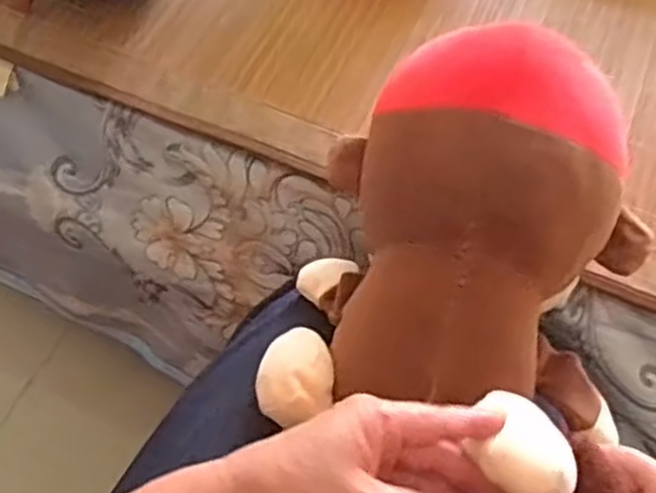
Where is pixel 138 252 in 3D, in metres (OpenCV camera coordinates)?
(-0.189, 0.005, 0.733)

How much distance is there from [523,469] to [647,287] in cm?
28.4

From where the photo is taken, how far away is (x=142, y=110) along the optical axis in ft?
2.242

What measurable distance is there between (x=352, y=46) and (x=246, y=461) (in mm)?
475

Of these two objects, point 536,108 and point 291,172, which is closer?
point 536,108

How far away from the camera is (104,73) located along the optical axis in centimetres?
70.3

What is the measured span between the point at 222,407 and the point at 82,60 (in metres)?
0.373

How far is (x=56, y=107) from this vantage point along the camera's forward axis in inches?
30.05

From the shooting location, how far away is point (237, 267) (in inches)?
28.34

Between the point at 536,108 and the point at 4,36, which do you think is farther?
the point at 4,36

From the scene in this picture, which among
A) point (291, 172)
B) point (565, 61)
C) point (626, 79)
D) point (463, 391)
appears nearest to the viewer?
point (463, 391)

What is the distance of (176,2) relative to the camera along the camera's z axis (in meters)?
0.748

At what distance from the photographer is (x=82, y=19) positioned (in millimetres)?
734

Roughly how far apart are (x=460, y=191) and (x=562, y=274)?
8.8 centimetres

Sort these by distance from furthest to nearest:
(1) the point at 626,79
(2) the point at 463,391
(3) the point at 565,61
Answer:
(1) the point at 626,79, (3) the point at 565,61, (2) the point at 463,391

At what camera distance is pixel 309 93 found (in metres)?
0.700

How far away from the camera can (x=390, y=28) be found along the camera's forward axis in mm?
749

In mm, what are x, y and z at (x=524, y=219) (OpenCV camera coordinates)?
(121, -18, 484)

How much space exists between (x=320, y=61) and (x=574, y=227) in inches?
12.80

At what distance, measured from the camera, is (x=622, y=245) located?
53.2cm

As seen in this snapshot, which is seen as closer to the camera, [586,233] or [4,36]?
[586,233]

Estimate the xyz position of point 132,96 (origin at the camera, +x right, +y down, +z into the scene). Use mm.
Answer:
(-184, -141, 683)

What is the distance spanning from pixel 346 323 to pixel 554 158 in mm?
170
